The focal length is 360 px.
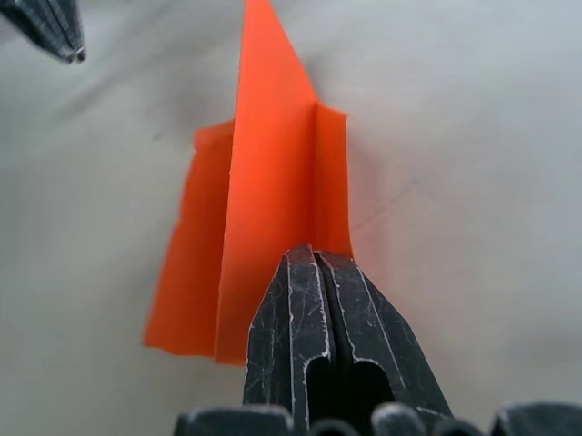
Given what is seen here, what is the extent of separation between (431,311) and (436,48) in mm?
111

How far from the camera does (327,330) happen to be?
0.204ft

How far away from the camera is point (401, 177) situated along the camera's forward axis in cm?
12.9

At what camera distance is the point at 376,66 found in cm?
15.4

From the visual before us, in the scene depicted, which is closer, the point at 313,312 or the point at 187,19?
the point at 313,312

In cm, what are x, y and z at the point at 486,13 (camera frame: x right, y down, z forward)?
(8.4, -8.8, 15.3)

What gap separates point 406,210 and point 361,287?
0.198ft

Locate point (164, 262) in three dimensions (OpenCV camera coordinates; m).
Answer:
(-0.050, 0.018, 0.138)

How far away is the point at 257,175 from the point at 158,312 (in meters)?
0.066

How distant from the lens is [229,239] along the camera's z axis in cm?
9.2

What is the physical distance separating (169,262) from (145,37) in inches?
5.85

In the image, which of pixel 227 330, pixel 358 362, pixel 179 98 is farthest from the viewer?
pixel 179 98

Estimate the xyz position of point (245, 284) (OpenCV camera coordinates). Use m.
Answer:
(-0.012, 0.018, 0.095)

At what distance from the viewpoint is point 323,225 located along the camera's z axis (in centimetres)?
12.8

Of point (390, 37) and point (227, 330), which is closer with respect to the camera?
point (227, 330)

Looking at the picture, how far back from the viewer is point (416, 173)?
128 mm

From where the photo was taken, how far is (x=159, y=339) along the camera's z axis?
0.405ft

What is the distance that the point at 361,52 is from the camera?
0.524 ft

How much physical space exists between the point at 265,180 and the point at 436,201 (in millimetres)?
60

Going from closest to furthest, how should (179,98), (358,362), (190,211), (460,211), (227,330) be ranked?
1. (358,362)
2. (227,330)
3. (460,211)
4. (190,211)
5. (179,98)

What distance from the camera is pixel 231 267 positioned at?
91 millimetres

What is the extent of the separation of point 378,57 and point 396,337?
0.431 feet

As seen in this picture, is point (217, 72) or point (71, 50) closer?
point (71, 50)
